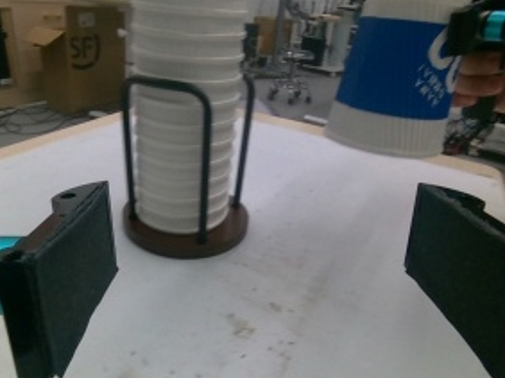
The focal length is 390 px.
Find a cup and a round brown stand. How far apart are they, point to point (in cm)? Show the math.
Cup: at (391, 106), depth ≈ 22.7 cm
Round brown stand: at (165, 244), depth ≈ 29.3 cm
Offset in the image plane ≈ 16.7 cm
Depth offset = 29.3 - 22.7 = 6.6 cm
Distance = √(offset in the image plane² + depth offset²) = √(16.7² + 6.6²) = 18.0 cm
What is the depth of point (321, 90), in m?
3.851
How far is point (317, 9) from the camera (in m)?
4.028
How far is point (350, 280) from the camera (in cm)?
29.1
